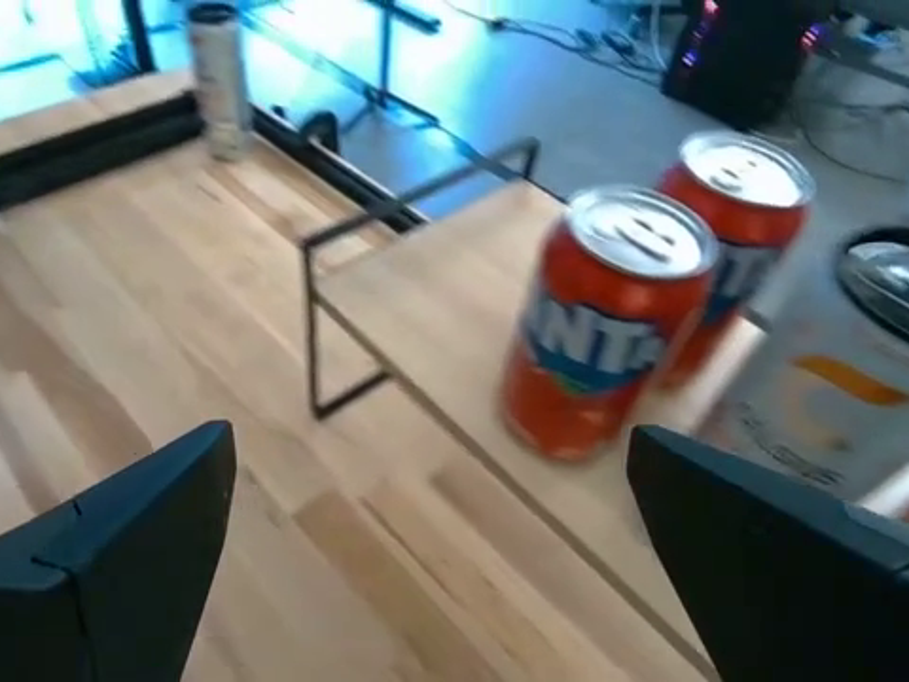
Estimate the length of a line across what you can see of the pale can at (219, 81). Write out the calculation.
True size: about 5.0 cm
Endpoints: (197, 84), (244, 78)
Size in the image = sqrt((244 - 197)^2 + (84 - 78)^2) = 47 px
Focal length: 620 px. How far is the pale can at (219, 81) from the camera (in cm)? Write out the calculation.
Depth = focal length * true size / size in the image = 620 * 5.0 / 47 = 66.0 cm
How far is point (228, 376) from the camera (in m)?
0.512
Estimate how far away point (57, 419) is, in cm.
47.5
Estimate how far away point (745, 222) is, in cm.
25.3
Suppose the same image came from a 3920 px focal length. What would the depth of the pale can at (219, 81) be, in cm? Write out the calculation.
Depth = focal length * true size / size in the image = 3920 * 5.0 / 47 = 417.0 cm
